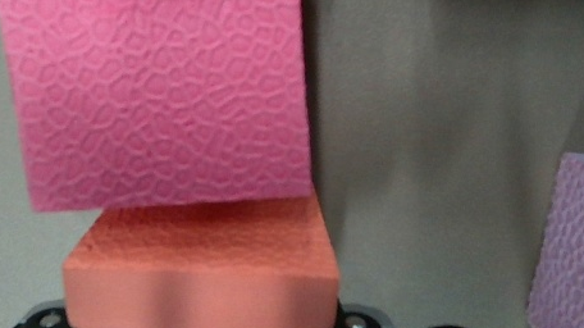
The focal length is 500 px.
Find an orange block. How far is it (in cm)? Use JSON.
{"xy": [201, 305], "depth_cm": 10.1}
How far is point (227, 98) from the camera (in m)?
0.096
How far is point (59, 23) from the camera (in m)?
0.094
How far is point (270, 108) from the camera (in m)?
0.096
